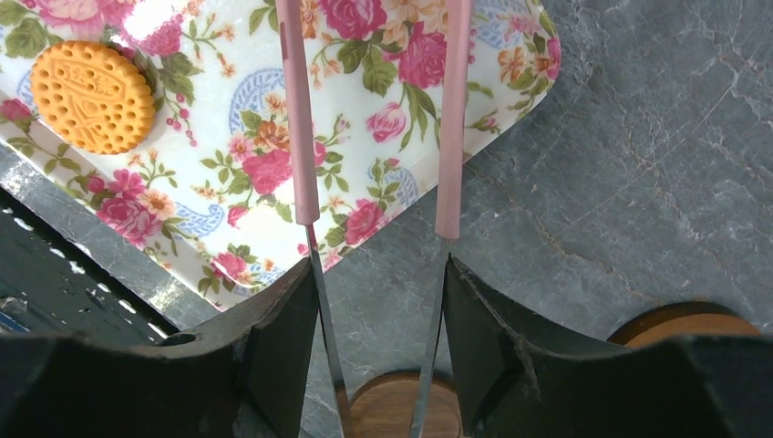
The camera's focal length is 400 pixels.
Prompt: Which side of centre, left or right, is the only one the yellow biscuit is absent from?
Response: Right

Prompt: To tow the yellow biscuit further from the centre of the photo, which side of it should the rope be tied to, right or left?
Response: Left

